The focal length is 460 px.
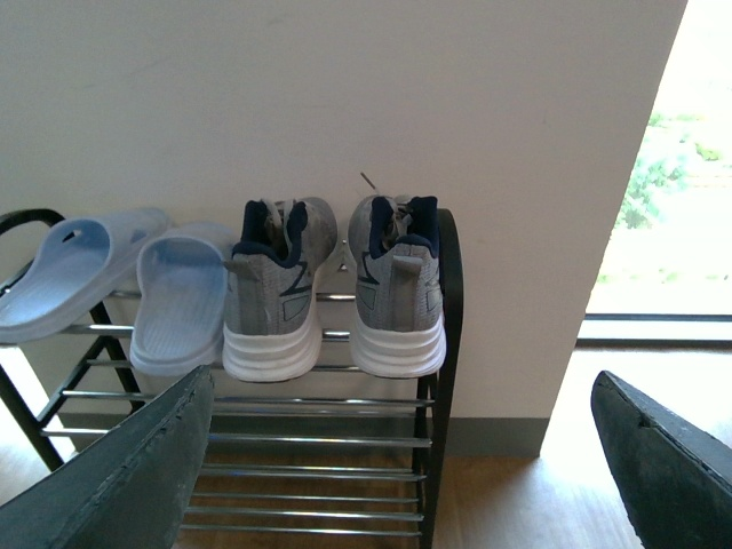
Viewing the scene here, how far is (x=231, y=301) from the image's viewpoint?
335 millimetres

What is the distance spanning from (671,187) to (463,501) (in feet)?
2.795

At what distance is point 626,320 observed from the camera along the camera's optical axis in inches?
48.34

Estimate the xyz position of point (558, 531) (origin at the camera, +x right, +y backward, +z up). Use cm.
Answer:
(32.6, -76.3, -42.5)

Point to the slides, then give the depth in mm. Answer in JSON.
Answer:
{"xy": [177, 296], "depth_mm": 437}

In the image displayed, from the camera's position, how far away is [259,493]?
81.7 cm

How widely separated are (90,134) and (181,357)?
33.6 cm

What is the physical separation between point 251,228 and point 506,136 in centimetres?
31.5

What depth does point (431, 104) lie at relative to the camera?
50.4cm

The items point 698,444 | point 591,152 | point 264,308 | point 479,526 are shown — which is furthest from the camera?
point 479,526

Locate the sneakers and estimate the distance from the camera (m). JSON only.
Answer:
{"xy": [275, 296], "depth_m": 0.329}

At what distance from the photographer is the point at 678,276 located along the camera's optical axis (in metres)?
1.207

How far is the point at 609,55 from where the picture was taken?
1.547 ft

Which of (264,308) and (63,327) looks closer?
(264,308)

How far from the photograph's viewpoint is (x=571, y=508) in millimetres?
799

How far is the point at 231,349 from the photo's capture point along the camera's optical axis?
1.156ft

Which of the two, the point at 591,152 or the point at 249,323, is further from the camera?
the point at 591,152

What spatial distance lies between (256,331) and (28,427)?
385 millimetres

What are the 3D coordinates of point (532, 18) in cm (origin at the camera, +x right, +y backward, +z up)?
(16.8, -45.6, 26.4)
